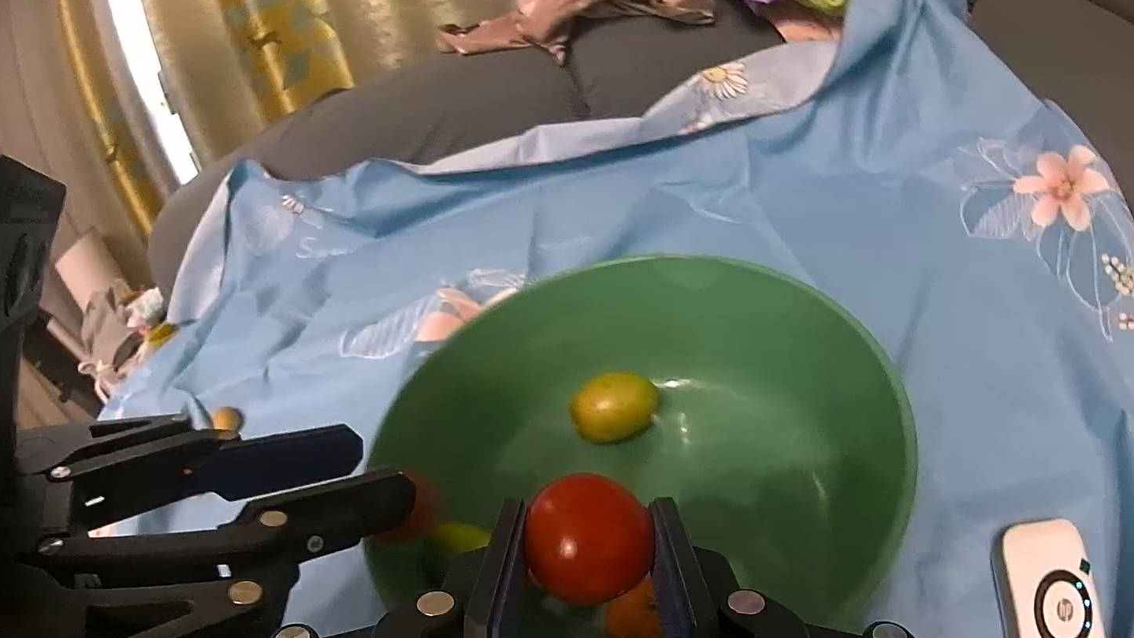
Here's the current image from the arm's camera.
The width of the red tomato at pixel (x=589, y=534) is 2.9 centimetres.
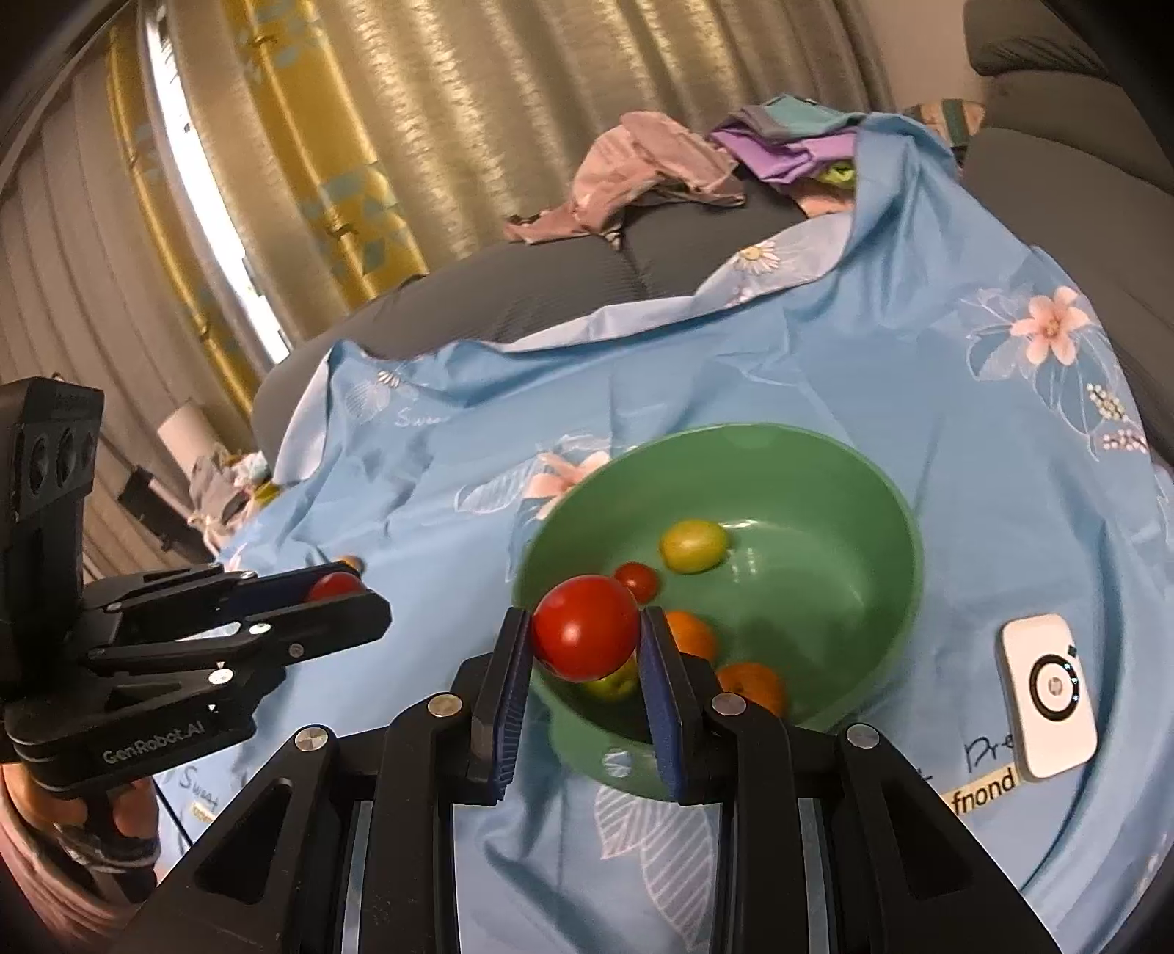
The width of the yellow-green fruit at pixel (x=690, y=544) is 4.4 centimetres.
